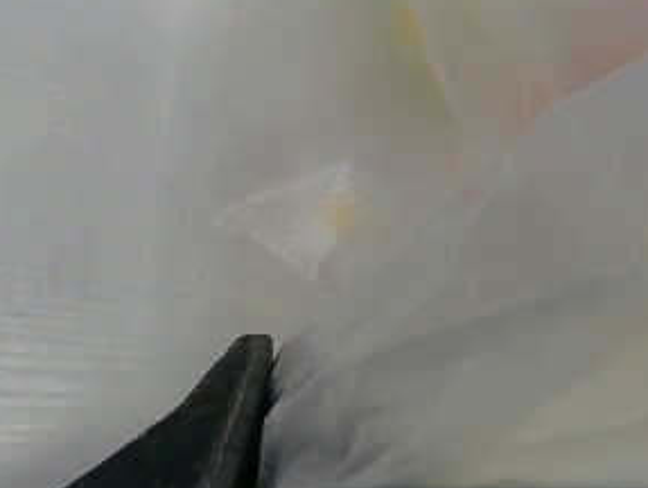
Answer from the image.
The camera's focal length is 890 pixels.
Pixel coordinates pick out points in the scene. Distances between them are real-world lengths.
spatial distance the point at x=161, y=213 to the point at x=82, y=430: 6.6 cm.
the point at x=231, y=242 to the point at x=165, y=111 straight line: 4.5 cm.
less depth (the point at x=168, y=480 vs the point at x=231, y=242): The point at x=168, y=480.
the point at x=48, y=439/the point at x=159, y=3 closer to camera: The point at x=48, y=439.
